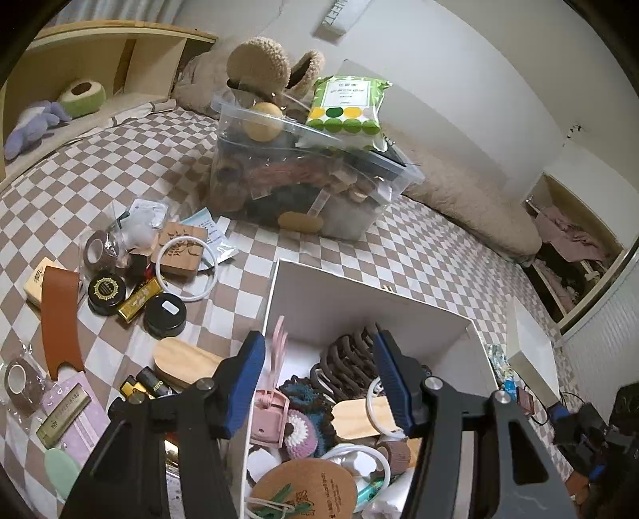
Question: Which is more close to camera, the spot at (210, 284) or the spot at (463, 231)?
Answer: The spot at (210, 284), by the look of it.

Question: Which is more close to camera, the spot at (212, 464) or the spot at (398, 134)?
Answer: The spot at (212, 464), by the look of it.

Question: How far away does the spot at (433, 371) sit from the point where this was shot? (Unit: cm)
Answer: Roughly 31.1 centimeters from the viewpoint.

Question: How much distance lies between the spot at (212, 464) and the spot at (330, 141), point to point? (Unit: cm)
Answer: About 35.7 centimeters apart.

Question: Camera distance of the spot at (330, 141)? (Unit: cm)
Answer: I'd say 31.0 centimeters.

